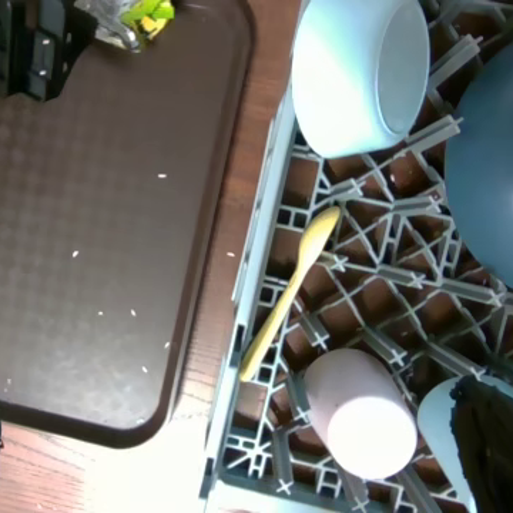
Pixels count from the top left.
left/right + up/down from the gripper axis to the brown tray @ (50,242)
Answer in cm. 15.1 centimetres left, then 9.2 centimetres down.
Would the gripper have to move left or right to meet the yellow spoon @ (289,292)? Right.
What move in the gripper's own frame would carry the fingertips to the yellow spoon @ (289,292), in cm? 5.7 centimetres right, then 11.2 centimetres down, then 25.5 centimetres forward.
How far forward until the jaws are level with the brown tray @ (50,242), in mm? 310 millimetres.
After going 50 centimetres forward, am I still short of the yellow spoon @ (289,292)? No.
